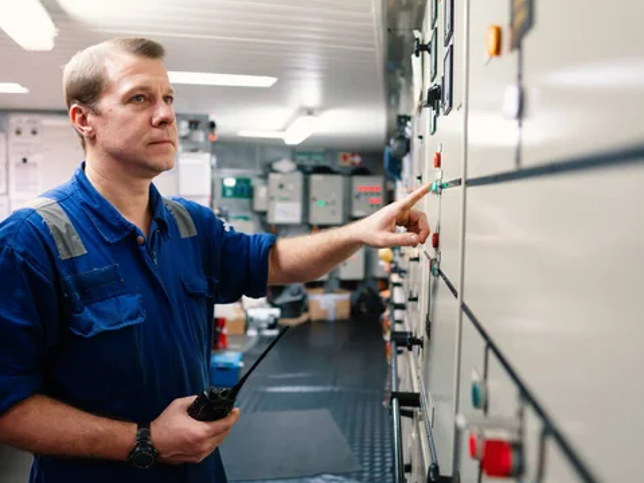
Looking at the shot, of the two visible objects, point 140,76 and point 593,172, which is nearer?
point 593,172

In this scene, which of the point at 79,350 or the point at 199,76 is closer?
the point at 79,350

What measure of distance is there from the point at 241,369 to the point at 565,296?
4.90 metres

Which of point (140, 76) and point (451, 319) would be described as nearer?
point (451, 319)

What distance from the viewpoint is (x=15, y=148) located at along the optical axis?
14.9 ft

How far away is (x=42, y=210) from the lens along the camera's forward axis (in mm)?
1282

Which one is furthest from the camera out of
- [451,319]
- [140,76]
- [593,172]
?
[140,76]

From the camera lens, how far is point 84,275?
1.27 metres

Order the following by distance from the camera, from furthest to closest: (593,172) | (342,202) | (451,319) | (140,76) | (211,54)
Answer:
1. (342,202)
2. (211,54)
3. (140,76)
4. (451,319)
5. (593,172)

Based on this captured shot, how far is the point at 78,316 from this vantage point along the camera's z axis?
124 cm

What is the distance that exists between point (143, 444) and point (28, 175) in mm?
4123

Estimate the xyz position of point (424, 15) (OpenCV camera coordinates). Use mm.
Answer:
(443, -985, 2293)

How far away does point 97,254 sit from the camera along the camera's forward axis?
1.32 metres

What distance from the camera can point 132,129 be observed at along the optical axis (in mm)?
1406

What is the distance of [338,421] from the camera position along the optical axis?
4.33 m

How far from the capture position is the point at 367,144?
7697 millimetres

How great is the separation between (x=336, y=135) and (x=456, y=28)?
5.53 m

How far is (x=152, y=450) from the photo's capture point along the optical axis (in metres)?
1.25

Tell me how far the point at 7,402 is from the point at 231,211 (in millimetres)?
7207

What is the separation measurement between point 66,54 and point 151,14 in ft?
3.09

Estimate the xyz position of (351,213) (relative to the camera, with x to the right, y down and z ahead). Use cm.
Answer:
(47, -46, 846)

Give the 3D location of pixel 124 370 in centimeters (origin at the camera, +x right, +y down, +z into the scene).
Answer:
(-49, 32, 129)

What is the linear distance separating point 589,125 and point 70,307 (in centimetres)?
119
